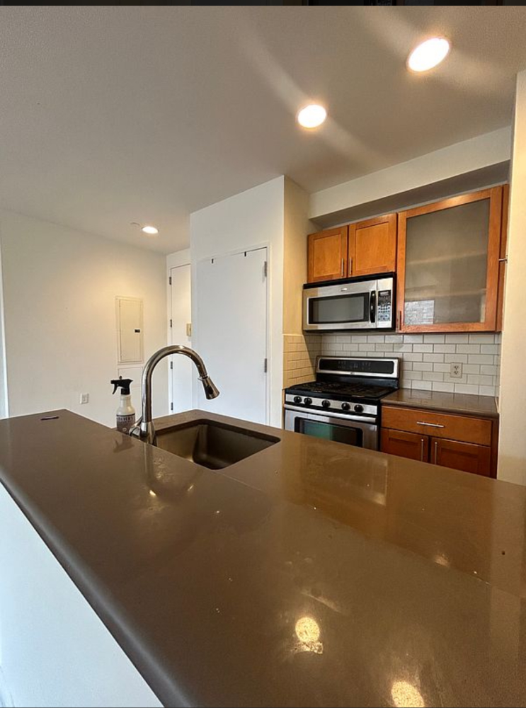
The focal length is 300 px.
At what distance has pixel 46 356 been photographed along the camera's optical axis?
3326 mm

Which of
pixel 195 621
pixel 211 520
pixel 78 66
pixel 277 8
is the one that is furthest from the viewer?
pixel 78 66

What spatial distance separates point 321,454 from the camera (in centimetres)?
101

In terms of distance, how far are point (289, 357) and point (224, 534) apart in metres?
2.04

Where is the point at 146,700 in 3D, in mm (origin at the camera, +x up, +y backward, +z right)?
(-427, -375, -144)

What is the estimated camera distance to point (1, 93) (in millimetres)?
1545

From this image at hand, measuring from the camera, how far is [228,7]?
1.16 meters

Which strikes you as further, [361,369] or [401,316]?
[361,369]

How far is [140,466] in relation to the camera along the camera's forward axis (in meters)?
0.84

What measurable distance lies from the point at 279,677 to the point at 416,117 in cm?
237

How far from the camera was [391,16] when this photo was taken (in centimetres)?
119

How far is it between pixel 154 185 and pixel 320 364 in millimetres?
2119

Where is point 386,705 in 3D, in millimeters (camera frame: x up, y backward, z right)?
(-329, -285, 115)

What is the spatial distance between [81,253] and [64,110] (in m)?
2.17

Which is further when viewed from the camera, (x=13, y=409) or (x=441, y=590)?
(x=13, y=409)

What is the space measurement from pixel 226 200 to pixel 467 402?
2.52 m

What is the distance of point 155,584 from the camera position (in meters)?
0.44

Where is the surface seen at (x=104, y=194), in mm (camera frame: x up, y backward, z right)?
(1410, -2688, -1401)

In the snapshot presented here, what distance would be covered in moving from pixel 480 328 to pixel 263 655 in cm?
221

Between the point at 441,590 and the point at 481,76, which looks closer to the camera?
the point at 441,590

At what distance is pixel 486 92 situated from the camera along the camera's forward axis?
61.2 inches

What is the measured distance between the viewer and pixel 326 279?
2.61 metres

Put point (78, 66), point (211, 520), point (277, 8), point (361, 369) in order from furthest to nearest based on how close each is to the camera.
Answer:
point (361, 369)
point (78, 66)
point (277, 8)
point (211, 520)
